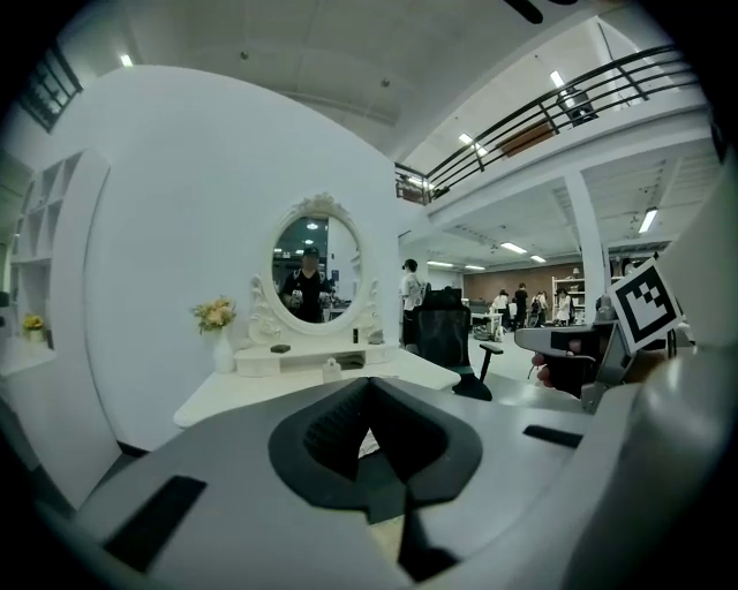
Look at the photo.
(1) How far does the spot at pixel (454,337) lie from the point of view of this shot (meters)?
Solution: 1.423 m.
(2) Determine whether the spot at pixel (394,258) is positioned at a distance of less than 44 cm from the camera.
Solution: No.
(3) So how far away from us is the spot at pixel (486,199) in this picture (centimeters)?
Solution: 219.6 cm.
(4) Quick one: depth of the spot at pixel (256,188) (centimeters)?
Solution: 71.0 cm.
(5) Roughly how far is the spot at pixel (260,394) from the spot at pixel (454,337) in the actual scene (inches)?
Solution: 57.8 in.
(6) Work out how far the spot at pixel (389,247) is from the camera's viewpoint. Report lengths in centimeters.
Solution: 103.1 cm.
